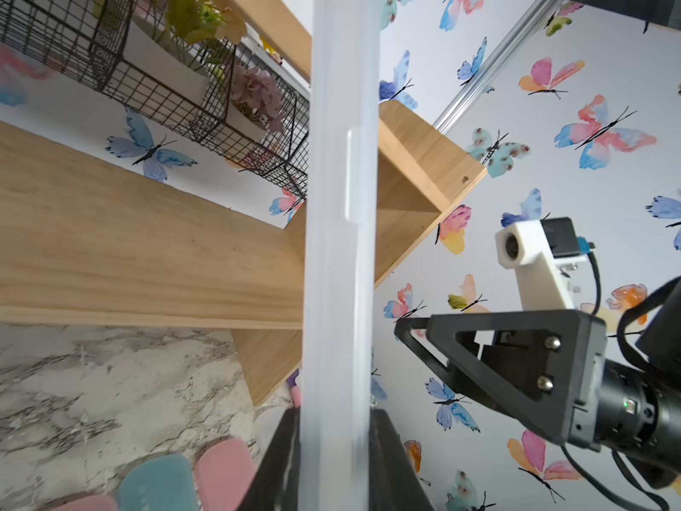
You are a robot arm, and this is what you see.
| farther one between pixel (653, 467) and pixel (27, 99) | pixel (27, 99) |
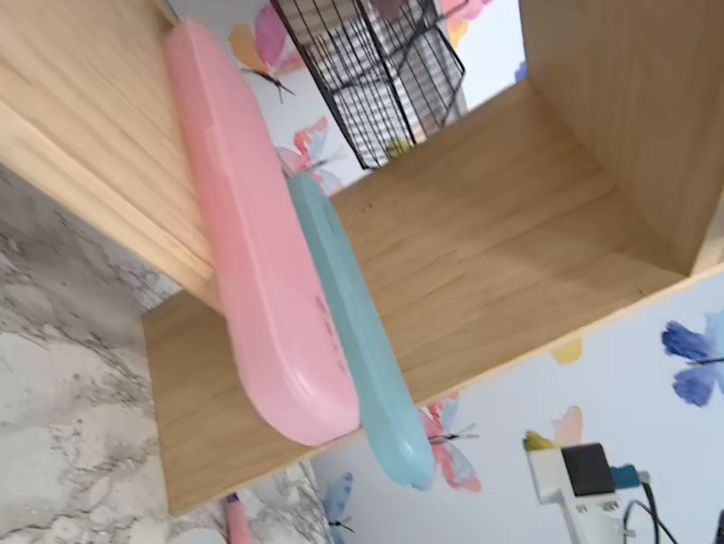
| farther one between pixel (157, 527) and pixel (475, 58) | pixel (475, 58) |
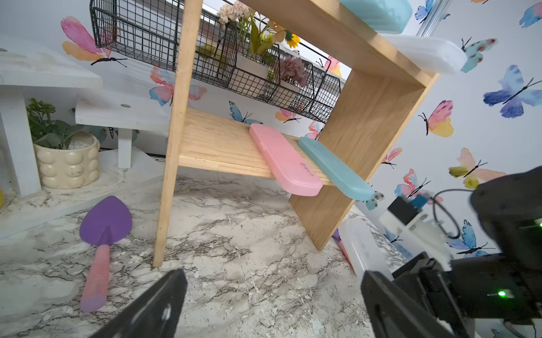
| farther one between pixel (143, 225) and pixel (453, 200) | pixel (453, 200) |
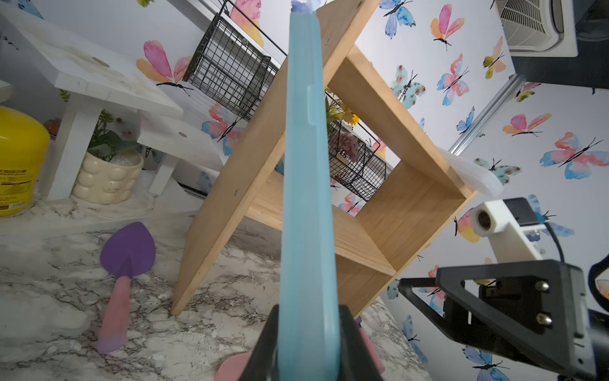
| farther one between pixel (150, 309) and pixel (108, 349) | pixel (150, 309) |
